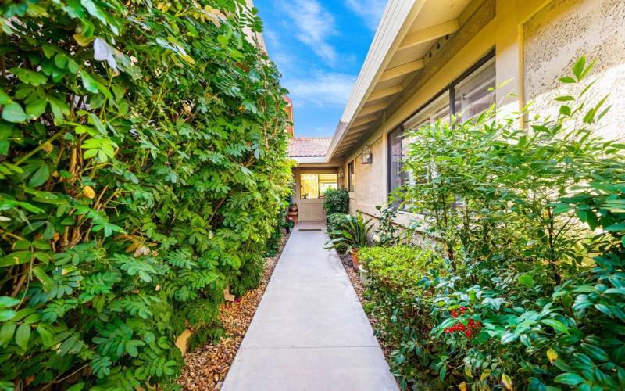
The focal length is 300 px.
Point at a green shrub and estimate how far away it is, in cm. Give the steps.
Location: (398, 264)
Edges: (360, 261), (441, 266)
Apparent size = sqrt((441 - 360)^2 + (266 - 261)^2) = 81 px
True size: about 87.5 cm
Distance from the camera = focal length * true size / apparent size = 300 * 87.5 / 81 = 324.1 cm
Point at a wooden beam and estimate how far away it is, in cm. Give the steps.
Location: (430, 34)
Edges: (398, 48), (459, 23)
Apparent size = sqrt((459 - 398)^2 + (48 - 23)^2) = 66 px
True size: about 70.4 cm
Distance from the camera = focal length * true size / apparent size = 300 * 70.4 / 66 = 320.0 cm
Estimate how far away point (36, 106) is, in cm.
149.4
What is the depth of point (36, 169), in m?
1.60
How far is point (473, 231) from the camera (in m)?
2.21
